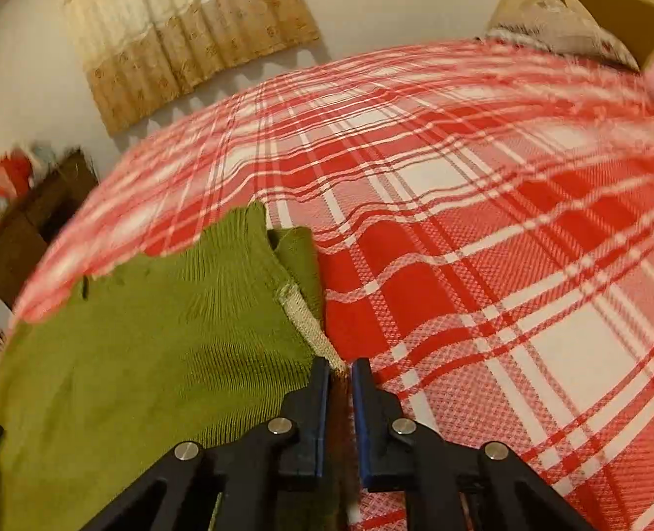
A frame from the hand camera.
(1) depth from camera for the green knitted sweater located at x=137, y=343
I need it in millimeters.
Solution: Approx. 147 mm.
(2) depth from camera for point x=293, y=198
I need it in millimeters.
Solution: Approx. 231 mm.
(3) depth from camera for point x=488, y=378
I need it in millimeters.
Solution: Approx. 101 mm.
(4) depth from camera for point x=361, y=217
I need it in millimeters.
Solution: Approx. 193 mm.
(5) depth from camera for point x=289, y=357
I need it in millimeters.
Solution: Approx. 117 mm.
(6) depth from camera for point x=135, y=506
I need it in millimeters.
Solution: Approx. 40 mm.
